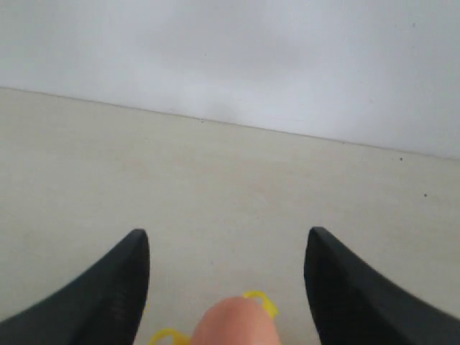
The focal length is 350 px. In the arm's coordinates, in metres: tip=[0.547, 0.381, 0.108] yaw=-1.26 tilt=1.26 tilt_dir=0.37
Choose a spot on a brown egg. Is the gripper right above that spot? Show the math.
Brown egg: at (235, 321)
Spot straight below the gripper: (243, 320)
Offset right in the image ≈ -0.003 m
Offset up in the image ≈ 0.000 m
Image right, in the arm's axes = (cos(yaw), sin(yaw)) = (cos(-1.26), sin(-1.26)) = (0.306, -0.952)
Image up, in the arm's axes = (-sin(yaw), cos(yaw)) = (0.952, 0.306)
Move = offset right * image right + offset up * image up = -0.003 * (0.306, -0.952) + 0.000 * (0.952, 0.306) = (-0.001, 0.003) m
Goal = tip + move = (0.547, 0.381) + (-0.001, 0.003) = (0.546, 0.384) m
Distance to move = sqrt((-0.001)^2 + 0.003^2) = 0.003 m
Lined up (within 0.02 m)? 0.003 < 0.02, so yes
